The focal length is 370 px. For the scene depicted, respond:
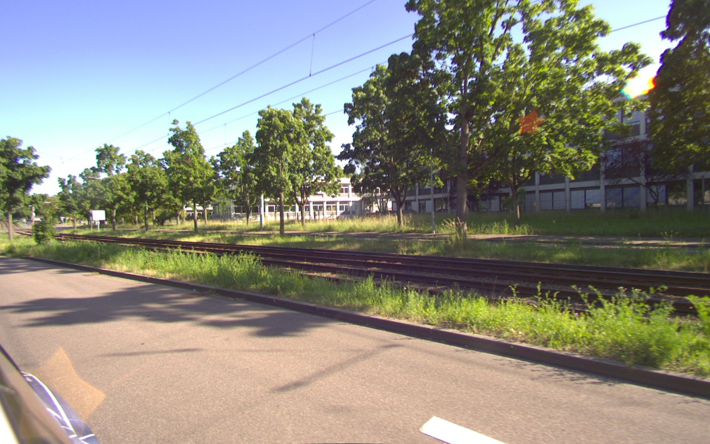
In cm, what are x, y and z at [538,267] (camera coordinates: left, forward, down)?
(-533, 1042, 129)

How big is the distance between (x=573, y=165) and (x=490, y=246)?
41.5 ft

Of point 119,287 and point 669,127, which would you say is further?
point 669,127

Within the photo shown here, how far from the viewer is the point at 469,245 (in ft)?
47.0

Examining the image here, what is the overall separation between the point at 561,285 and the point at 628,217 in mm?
29165

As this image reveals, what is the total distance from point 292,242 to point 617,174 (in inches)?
1155

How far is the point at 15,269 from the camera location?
13.2 m

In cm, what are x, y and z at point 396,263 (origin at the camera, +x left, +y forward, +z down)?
(-173, 1356, 152)

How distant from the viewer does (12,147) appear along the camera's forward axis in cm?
2582

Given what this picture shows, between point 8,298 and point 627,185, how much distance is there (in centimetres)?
4623

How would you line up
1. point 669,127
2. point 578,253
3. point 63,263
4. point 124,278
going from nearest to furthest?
point 124,278, point 578,253, point 63,263, point 669,127

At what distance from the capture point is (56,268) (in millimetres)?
13427

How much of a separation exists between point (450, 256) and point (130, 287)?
1016 cm

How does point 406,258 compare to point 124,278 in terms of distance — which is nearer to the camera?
point 124,278

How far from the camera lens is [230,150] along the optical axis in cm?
4622

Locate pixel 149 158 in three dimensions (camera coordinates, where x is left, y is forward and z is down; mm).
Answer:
(21227, 39193, -6472)

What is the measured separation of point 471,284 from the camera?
864 cm

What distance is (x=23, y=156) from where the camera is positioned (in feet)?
87.3

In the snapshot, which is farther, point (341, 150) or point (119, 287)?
point (341, 150)

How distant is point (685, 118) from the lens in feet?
59.7

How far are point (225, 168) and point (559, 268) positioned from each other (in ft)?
135

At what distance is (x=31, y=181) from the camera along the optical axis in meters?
27.3

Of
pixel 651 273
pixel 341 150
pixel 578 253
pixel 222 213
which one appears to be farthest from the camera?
pixel 222 213
